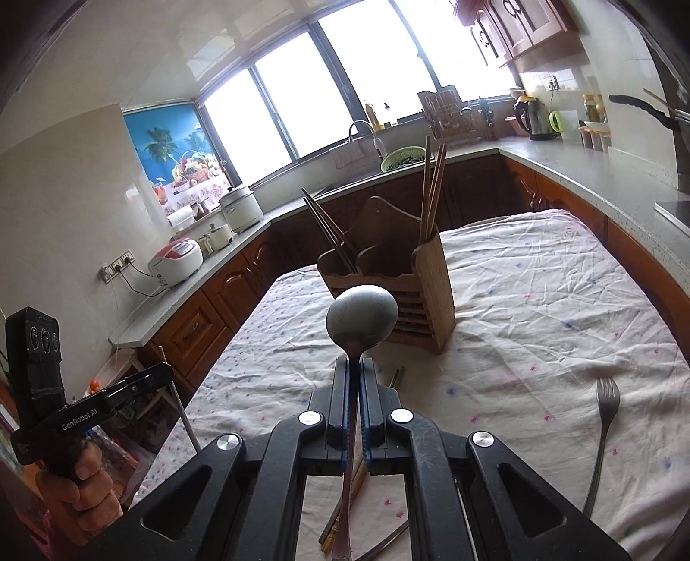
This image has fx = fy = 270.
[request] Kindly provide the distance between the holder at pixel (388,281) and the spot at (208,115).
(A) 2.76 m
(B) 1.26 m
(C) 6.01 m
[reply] A
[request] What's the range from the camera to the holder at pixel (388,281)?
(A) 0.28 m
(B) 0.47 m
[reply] A
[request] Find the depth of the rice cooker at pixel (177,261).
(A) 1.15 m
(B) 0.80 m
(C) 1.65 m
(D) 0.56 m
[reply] A
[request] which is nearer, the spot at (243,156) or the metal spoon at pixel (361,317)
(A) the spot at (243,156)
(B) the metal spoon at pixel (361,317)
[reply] B
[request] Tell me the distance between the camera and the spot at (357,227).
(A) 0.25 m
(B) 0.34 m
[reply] B
